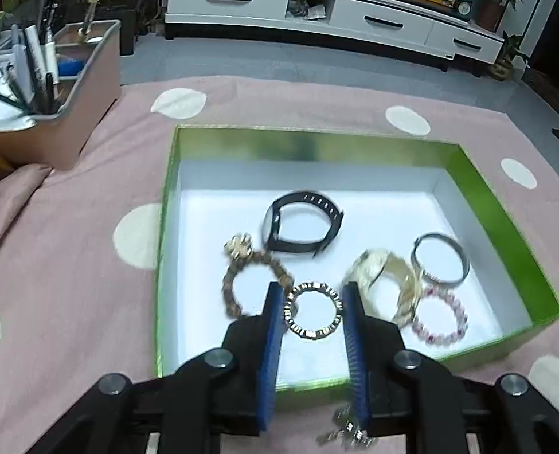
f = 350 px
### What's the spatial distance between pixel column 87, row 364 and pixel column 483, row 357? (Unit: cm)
~27.7 centimeters

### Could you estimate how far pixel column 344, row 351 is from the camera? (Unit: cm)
~24.2 centimeters

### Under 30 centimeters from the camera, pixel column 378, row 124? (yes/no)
no

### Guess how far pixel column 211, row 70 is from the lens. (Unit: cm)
~139.7 centimeters

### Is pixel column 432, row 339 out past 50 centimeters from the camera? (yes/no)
no

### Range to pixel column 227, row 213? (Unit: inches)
~12.2 inches

